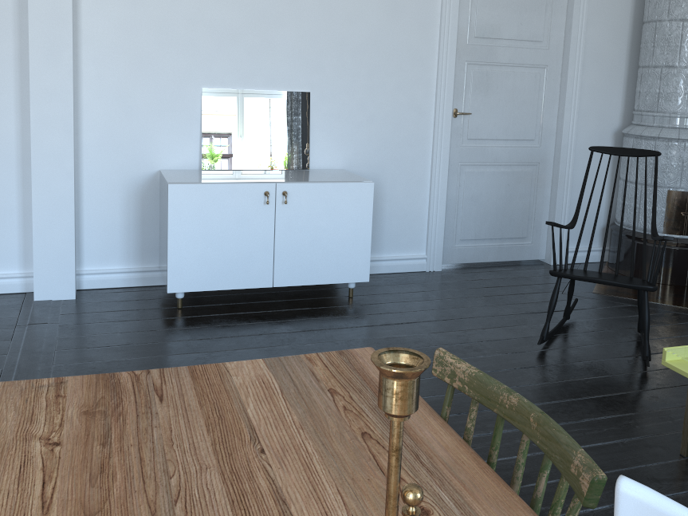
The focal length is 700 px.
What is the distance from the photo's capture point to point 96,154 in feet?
13.5

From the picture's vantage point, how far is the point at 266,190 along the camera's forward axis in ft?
13.0

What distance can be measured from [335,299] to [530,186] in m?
1.89

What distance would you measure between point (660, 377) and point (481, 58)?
2.48m

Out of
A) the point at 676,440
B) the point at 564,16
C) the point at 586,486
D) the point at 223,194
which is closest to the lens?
the point at 586,486

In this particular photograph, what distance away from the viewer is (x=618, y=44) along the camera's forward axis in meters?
5.14

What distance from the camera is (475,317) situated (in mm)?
4151

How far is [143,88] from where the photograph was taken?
4115 millimetres

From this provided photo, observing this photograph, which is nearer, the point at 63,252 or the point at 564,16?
the point at 63,252

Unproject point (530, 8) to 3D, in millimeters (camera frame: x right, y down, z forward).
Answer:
(1338, -1782, 4887)

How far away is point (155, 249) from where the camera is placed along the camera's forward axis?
4390 millimetres

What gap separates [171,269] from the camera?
3892mm

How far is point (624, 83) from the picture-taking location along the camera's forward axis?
5.24m

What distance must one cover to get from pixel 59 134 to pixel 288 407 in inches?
120

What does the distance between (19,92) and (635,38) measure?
431 cm

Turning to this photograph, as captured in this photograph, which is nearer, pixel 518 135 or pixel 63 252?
pixel 63 252

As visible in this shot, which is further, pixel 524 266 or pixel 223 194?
pixel 524 266

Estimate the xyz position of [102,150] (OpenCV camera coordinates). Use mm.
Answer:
(-1446, -642, 4133)

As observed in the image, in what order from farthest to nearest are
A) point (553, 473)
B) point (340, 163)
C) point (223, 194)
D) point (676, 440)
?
1. point (340, 163)
2. point (223, 194)
3. point (676, 440)
4. point (553, 473)

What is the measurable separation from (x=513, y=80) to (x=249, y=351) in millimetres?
2836

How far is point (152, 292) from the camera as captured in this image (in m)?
4.31

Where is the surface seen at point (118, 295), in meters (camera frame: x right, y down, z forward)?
(-1.35, 0.22, 4.22)

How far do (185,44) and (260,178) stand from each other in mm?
4241
